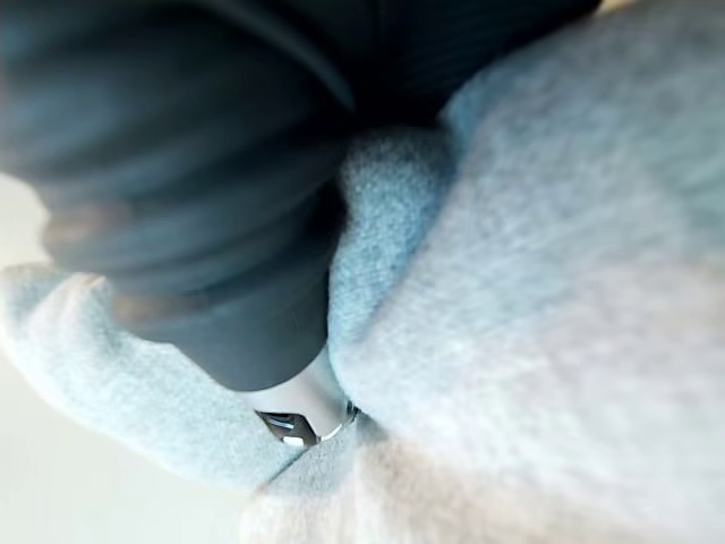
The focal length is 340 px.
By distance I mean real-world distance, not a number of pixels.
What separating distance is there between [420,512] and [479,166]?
6.6 cm

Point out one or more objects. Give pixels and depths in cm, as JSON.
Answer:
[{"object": "cushion", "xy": [544, 282], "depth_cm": 5.3}]

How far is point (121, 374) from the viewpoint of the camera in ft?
0.268

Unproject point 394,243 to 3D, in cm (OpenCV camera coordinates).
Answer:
(0.8, -0.9, 7.0)

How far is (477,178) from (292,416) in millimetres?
63

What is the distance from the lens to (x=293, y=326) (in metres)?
0.066

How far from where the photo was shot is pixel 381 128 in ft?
0.199

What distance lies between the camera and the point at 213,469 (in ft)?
0.323

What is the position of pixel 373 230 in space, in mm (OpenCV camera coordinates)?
(4, -11, 69)

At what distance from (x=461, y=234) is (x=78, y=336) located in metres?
0.088

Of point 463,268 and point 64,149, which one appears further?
point 463,268

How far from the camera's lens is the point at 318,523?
0.087 meters

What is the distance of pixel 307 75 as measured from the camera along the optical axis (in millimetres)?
44

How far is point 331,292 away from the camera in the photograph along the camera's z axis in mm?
72

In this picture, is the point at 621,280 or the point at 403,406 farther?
the point at 403,406

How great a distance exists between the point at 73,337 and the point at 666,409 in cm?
10.9

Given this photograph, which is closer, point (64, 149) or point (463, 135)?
point (64, 149)

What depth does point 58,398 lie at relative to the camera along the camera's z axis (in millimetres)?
90
